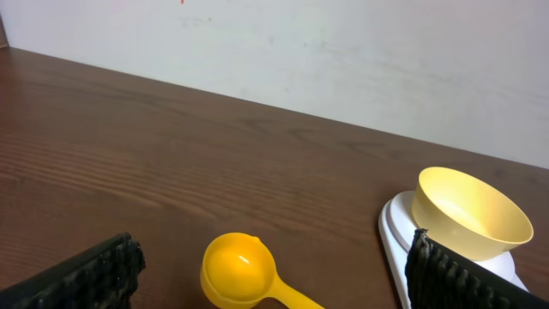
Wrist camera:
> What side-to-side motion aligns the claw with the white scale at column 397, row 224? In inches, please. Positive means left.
-5.5
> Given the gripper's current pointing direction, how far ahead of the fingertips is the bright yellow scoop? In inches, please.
3.8
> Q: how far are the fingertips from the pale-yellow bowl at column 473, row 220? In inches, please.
13.7
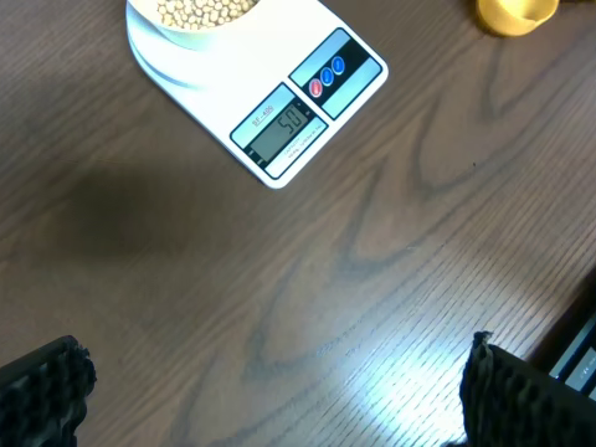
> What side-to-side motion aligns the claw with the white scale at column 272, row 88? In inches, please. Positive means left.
0.3
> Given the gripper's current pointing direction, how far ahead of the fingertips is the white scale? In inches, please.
11.3
